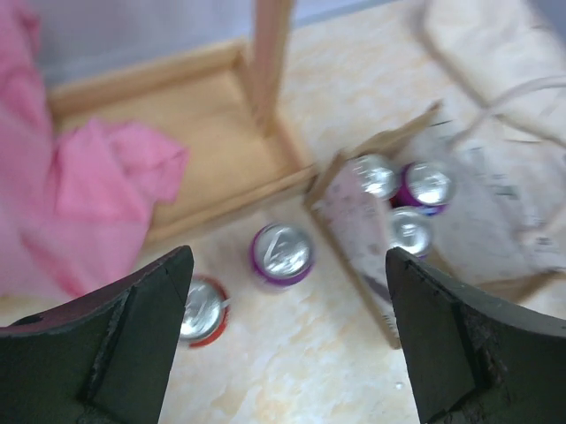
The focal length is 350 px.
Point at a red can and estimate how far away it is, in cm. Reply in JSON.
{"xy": [203, 311], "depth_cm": 30.5}
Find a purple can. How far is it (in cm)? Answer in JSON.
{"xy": [282, 253], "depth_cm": 33.1}
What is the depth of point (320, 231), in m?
0.461
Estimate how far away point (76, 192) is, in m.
0.373
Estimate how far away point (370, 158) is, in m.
0.370
